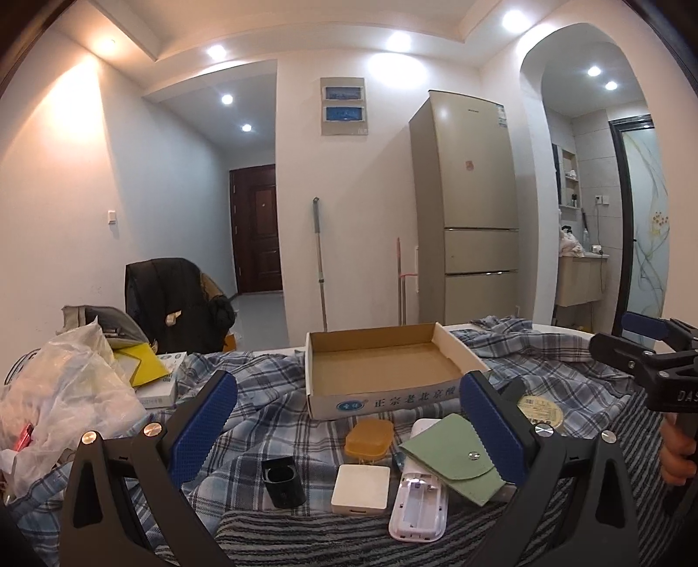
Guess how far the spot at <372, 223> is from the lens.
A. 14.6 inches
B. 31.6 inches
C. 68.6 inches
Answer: C
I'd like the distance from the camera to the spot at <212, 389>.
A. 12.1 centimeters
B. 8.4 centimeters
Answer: B
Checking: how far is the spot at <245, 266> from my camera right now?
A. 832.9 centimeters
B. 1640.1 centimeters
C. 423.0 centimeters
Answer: C
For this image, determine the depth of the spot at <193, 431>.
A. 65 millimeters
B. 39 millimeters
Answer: A
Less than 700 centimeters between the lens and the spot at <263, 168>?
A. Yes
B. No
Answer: A
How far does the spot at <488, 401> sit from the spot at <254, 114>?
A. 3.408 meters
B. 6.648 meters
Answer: A
